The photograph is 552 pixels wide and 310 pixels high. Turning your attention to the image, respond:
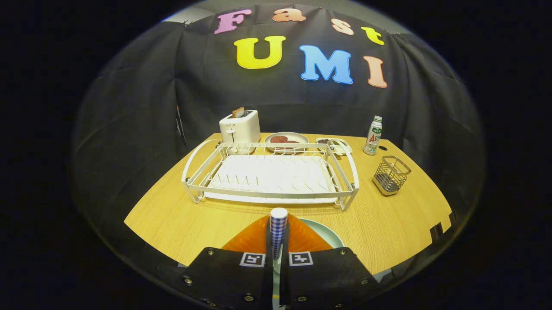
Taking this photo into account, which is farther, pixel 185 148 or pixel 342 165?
pixel 185 148

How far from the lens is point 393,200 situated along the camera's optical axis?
0.988 ft

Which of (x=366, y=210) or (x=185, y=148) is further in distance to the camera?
(x=185, y=148)

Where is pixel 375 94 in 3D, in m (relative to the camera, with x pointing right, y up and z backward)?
(0.677, 0.538, -0.712)

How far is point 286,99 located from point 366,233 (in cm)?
83.0

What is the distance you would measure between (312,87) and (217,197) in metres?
0.824

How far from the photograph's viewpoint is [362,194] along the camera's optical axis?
34.8cm

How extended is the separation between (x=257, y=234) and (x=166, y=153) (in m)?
0.965

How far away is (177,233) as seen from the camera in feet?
0.719

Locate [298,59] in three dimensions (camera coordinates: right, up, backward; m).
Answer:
(0.115, 0.704, -0.633)

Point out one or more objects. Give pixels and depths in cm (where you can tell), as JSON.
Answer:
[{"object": "pale green plate", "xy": [328, 236], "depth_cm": 22.6}, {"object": "white toaster", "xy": [239, 127], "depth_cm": 49.0}, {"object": "small metal mesh basket", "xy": [390, 175]}, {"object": "white wire dish rack", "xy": [271, 174]}, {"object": "small dish", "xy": [334, 146], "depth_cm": 61.9}, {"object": "spoon", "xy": [279, 226], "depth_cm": 10.0}]

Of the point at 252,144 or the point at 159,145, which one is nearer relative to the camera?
the point at 252,144

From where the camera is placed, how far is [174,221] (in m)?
0.252

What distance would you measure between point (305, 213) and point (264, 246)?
0.243m

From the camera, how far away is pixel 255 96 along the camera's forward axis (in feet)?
2.482

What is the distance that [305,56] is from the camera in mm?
619

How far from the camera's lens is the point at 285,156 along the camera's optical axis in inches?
21.05

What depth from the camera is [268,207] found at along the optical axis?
0.326m
